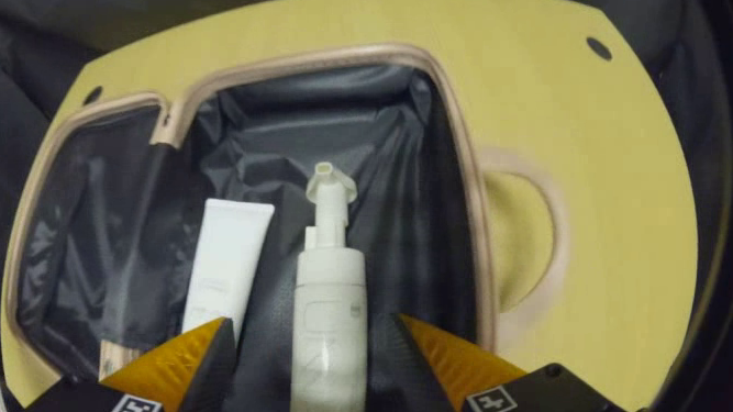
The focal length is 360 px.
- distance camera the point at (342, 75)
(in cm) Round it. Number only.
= 30
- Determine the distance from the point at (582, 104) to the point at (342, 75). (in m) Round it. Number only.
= 0.26
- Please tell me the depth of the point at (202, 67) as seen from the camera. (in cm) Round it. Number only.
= 43
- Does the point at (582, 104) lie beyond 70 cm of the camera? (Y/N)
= N.
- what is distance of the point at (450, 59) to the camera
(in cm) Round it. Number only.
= 37
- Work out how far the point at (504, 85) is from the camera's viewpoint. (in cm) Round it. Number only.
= 35
